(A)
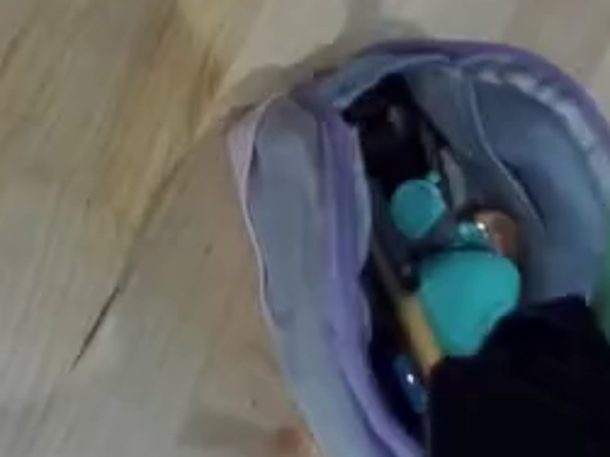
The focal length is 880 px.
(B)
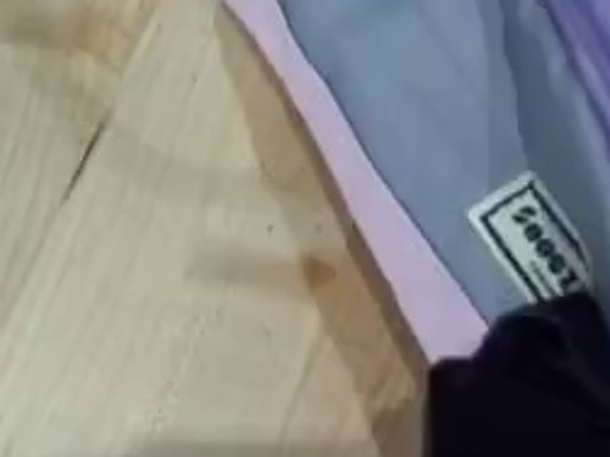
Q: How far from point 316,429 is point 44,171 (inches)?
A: 4.8 inches
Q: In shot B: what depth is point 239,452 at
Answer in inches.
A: 10.5 inches
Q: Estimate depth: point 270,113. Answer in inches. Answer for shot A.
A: 10.7 inches
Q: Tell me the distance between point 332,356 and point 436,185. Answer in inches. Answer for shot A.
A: 3.4 inches
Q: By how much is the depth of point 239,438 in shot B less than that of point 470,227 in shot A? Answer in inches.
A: 2.3 inches
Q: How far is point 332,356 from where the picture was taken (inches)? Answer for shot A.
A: 10.5 inches
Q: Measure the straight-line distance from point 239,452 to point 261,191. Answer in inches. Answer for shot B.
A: 3.4 inches
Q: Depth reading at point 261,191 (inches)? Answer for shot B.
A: 11.7 inches
